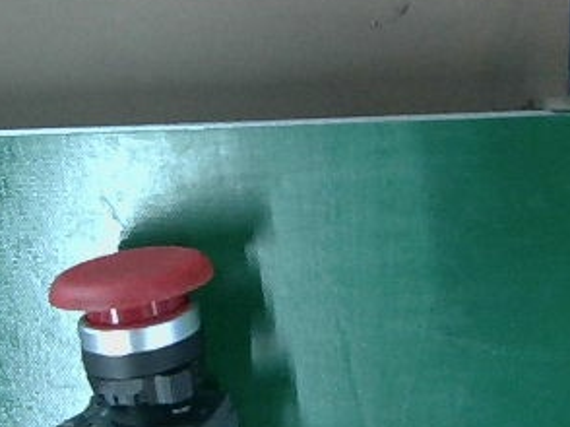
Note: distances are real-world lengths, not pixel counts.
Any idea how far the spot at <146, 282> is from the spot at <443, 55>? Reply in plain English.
A straight line from the spot at <146, 282> to the spot at <443, 55> would be 124mm long.

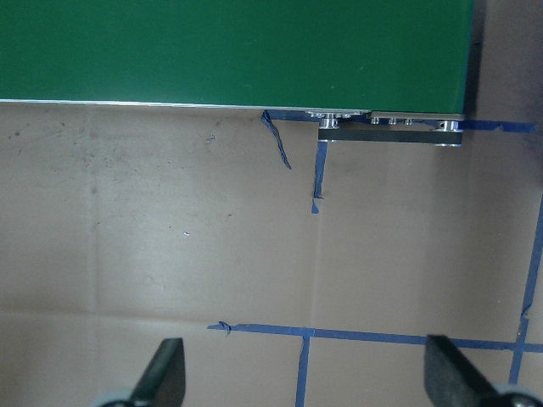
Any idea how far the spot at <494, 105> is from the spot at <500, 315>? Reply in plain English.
A straight line from the spot at <494, 105> to the spot at <500, 315> would be 229mm long.

